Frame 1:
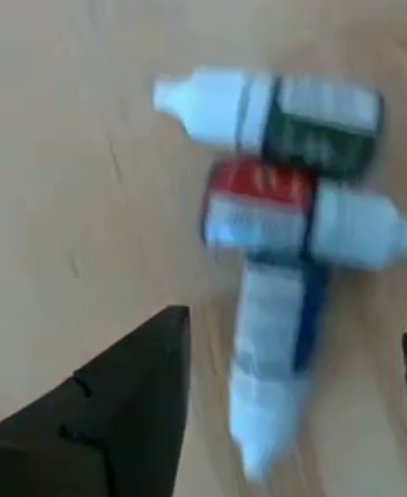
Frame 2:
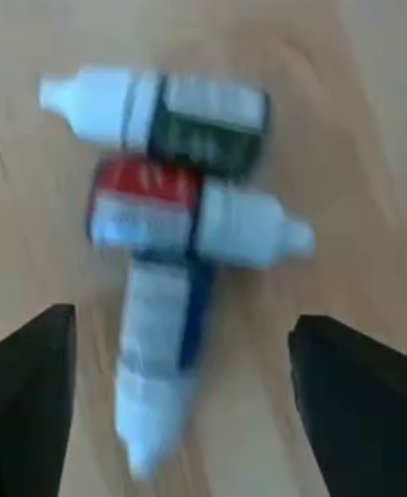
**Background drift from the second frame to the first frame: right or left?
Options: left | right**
right

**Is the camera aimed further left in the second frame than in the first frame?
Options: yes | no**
no

